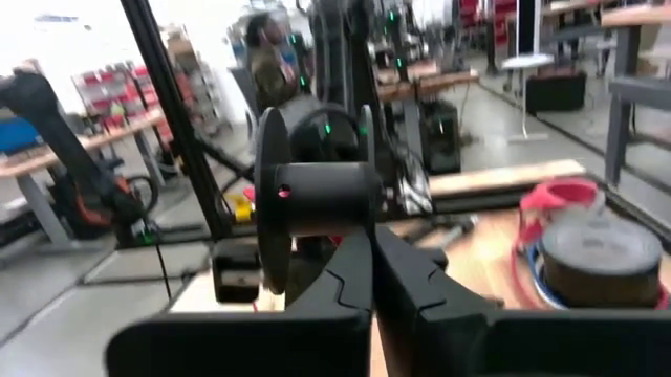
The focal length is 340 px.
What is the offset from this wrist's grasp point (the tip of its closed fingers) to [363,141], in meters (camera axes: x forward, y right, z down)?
(0.022, 0.001, -0.035)

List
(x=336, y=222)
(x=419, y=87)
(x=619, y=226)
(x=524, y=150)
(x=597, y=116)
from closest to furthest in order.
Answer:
(x=336, y=222) → (x=619, y=226) → (x=419, y=87) → (x=524, y=150) → (x=597, y=116)

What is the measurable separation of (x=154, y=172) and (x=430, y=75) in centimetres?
286.2

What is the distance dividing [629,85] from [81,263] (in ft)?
11.771

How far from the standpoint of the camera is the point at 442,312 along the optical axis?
0.057m

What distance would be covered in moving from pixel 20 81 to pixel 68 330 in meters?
1.835

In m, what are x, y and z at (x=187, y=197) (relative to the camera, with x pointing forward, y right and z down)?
(3.381, -1.461, 0.114)

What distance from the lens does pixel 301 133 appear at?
0.931 ft

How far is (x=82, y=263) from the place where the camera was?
2.566 meters

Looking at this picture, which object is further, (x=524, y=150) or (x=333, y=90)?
(x=524, y=150)

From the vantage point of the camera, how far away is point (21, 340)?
1858 mm

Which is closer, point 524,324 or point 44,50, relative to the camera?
point 524,324

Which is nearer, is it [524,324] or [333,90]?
[524,324]

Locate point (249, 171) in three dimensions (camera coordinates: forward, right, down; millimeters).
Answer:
(663, -165, -29)

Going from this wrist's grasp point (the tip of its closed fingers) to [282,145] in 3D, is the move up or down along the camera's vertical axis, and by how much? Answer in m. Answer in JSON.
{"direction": "up", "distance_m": 0.035}

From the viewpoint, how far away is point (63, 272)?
2486mm

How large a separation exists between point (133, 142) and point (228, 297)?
3834mm

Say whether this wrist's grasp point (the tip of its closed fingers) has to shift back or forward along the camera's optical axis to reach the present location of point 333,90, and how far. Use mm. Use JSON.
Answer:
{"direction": "forward", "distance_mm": 302}

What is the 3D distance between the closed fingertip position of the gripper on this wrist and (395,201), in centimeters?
56.9

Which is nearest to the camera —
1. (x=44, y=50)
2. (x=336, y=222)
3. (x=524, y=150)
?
(x=336, y=222)

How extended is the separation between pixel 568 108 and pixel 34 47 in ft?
19.673

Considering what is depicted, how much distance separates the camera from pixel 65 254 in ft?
9.058

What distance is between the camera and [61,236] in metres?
2.761

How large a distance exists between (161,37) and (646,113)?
7.172ft

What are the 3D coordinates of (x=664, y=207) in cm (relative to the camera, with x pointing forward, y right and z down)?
(173.7, 169.7, 11.4)

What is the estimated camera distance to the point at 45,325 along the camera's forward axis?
76.19 inches

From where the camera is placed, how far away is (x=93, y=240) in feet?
9.510
